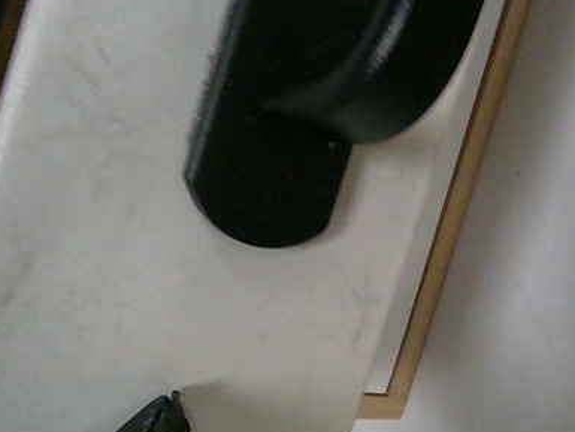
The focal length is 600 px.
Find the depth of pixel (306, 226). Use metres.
0.106 metres
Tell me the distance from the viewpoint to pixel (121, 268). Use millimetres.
93 millimetres
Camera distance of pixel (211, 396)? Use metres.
0.105 metres
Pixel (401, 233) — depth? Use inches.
4.8 inches
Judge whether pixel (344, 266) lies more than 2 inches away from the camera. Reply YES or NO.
YES
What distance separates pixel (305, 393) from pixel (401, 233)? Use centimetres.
3.8 centimetres
